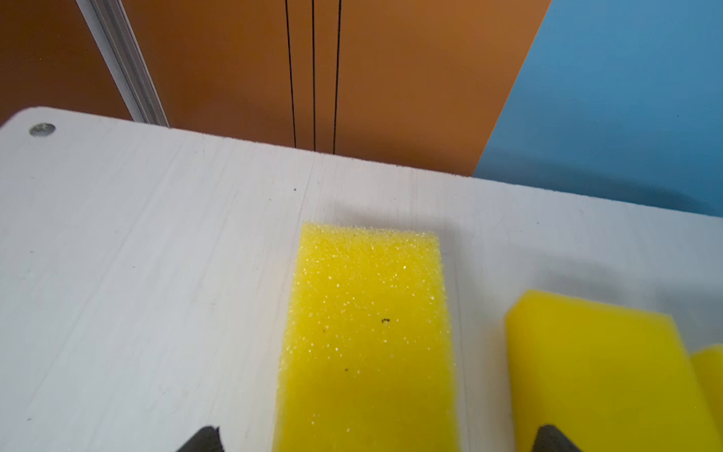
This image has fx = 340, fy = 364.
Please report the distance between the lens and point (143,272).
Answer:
0.165 metres.
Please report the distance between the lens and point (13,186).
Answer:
0.188 metres.
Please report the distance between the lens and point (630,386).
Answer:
0.124 metres.
